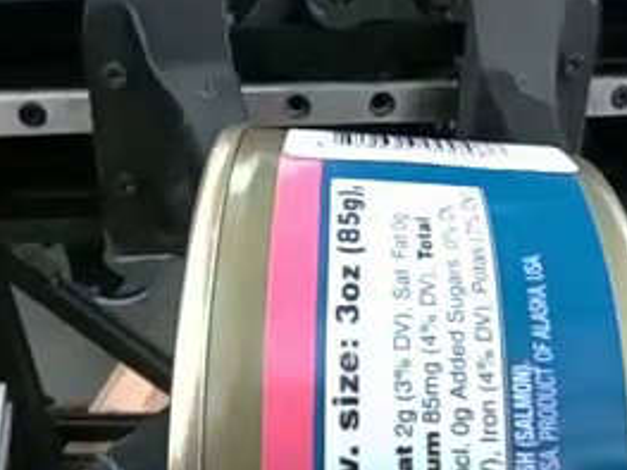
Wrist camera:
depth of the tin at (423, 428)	0.067 m.
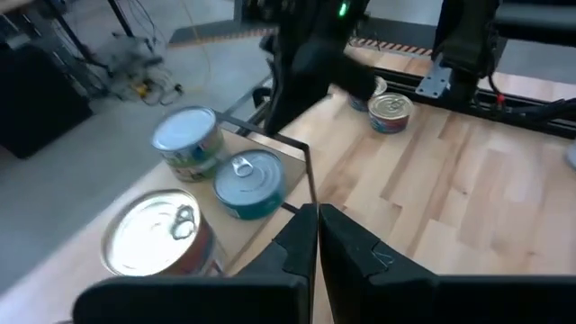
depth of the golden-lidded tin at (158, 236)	0.243 m.
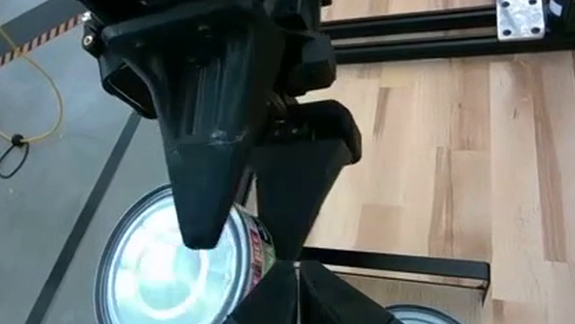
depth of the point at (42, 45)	2.701 m.
